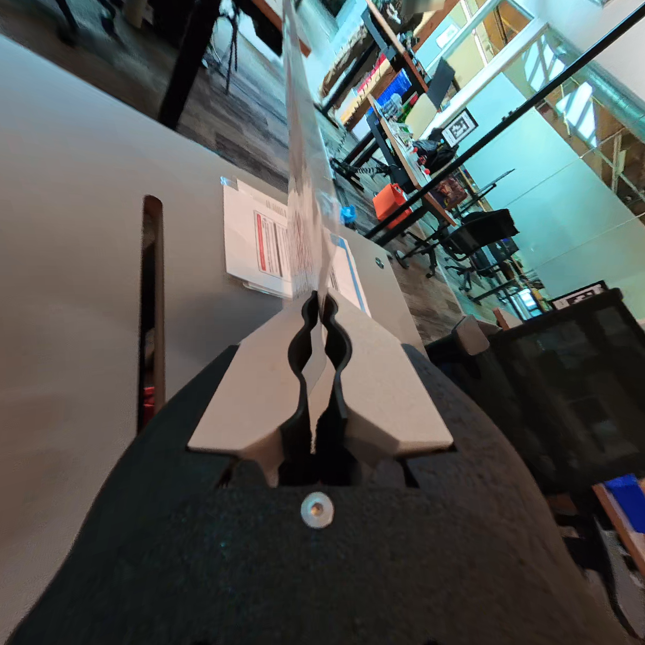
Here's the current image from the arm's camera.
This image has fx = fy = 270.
Is the point at (521, 200) located more distant from the camera compared to the point at (487, 221)? (Y/N)
Answer: Y
If I'm looking through this camera, how far away is the point at (326, 253)?
Answer: around 10.9 cm
Between the point at (79, 578) and the point at (188, 12), how far is it?
Answer: around 275.0 cm
Estimate the distance from the camera to the point at (79, 578).
Answer: around 4.5 cm
Report the depth value at the point at (188, 12).
Answer: around 173.4 cm
Give me the depth of the point at (17, 160).
Answer: around 24.7 cm
Depth of the point at (246, 326) from the viewer?
Answer: around 33.9 cm
